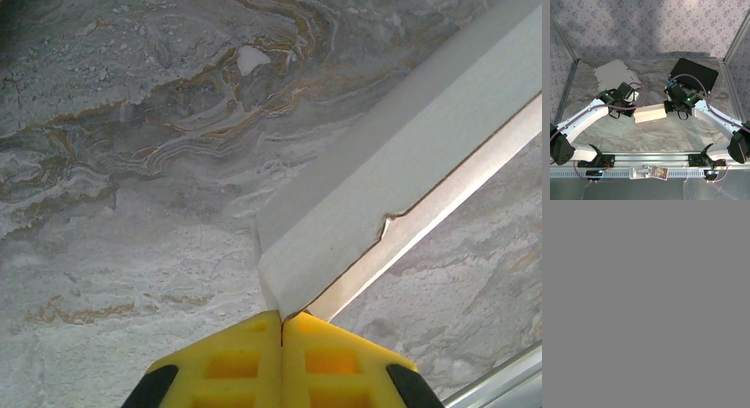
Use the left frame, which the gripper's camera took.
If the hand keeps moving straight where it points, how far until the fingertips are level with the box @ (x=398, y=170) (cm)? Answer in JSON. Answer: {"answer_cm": 2.9}
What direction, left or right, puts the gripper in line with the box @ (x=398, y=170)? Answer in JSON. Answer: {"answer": "right"}
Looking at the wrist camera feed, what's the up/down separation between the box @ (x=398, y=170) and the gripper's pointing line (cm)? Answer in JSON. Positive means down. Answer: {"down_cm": -3.7}
